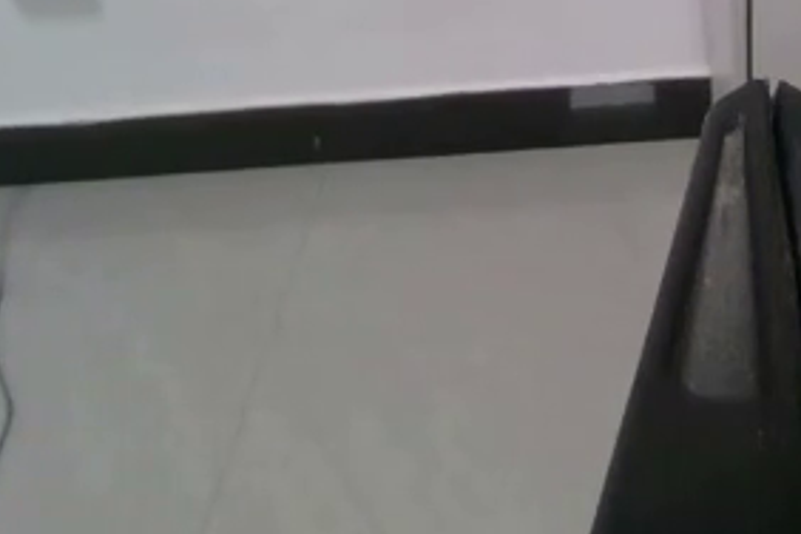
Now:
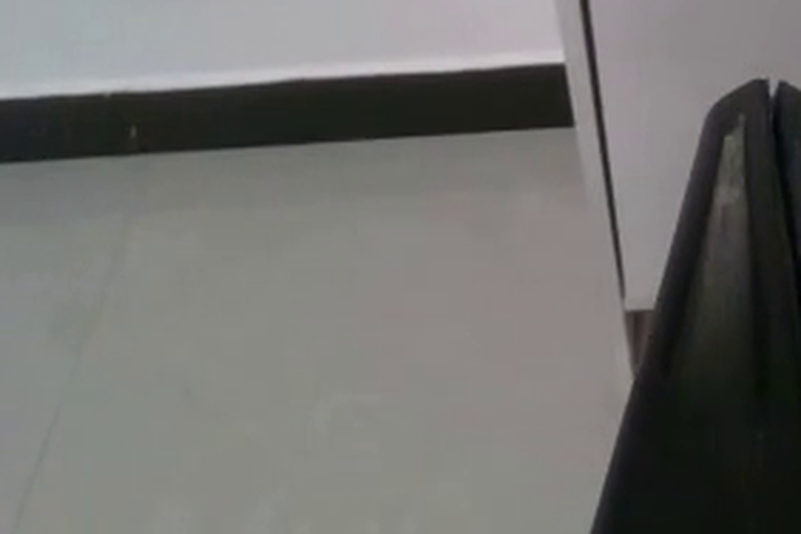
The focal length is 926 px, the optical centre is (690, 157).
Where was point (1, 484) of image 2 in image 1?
[226, 408]
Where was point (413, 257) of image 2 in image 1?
[556, 233]
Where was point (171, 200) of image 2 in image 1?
[350, 196]
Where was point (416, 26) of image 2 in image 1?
[561, 46]
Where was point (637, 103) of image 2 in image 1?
[792, 19]
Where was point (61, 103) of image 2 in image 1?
[267, 115]
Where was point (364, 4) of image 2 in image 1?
[523, 26]
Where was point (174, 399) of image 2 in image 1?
[366, 342]
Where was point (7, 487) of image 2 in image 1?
[231, 410]
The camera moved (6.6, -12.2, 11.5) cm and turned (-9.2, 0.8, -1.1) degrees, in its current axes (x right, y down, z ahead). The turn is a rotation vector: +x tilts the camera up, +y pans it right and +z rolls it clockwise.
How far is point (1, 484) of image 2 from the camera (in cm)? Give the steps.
Same point in image 1: (226, 408)
Lens distortion: small
Corrected for the turn = (226, 408) rotated by (9.2, -0.8, 1.1) degrees = (220, 246)
Shift in y = 246 - 484 = -238 px
Pixels from centre = 246 - 157 = 89 px
Depth = (focal length * move down - pixels from centre * move ahead) / shift = (926 * (-12.2) - 89 * 11.5) / (-238) = (-11297.2 - 1023.5) / (-238) = -12320.7 / (-238) = 51.8 cm
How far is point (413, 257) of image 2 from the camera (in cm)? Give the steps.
Same point in image 1: (556, 233)
Lens distortion: small
Corrected for the turn = (556, 233) rotated by (9.2, -0.8, 1.1) degrees = (543, 81)
Shift in y = 81 - 257 = -176 px
Pixels from centre = 81 - 157 = -76 px
Depth = (focal length * move down - pixels from centre * move ahead) / shift = (926 * (-12.2) - (-76) * 11.5) / (-176) = (-11297.2 - (-874)) / (-176) = -10423.2 / (-176) = 59.2 cm
